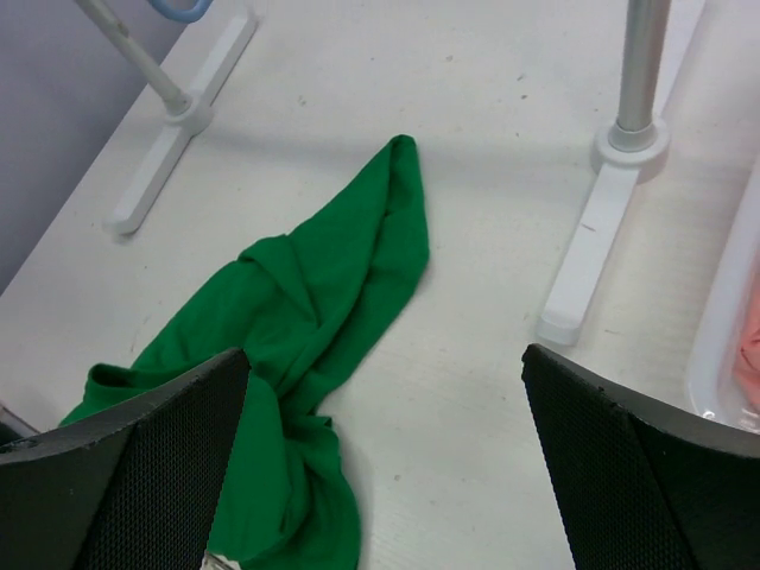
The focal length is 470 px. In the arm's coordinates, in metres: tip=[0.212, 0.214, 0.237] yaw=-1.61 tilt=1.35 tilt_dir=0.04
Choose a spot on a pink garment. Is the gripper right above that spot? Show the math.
Pink garment: pixel (742, 374)
Where the gripper would land: (490, 447)
Error right in the picture ≈ 0.163 m
Error up in the picture ≈ 0.031 m
Picture right, in the arm's axes = (cos(yaw), sin(yaw)) = (cos(-1.61), sin(-1.61)) = (-0.039, -0.999)
Picture up, in the arm's axes = (-sin(yaw), cos(yaw)) = (0.999, -0.039)
Move = error right × picture right + error up × picture up = 0.163 × (-0.039, -0.999) + 0.031 × (0.999, -0.039) = (0.025, -0.164) m
Target = tip + move = (0.212, 0.214) + (0.025, -0.164) = (0.237, 0.050) m
Distance to move = √(0.025² + (-0.164)²) = 0.166 m
Lined up (within 0.02 m)? 0.166 ≥ 0.02, so no
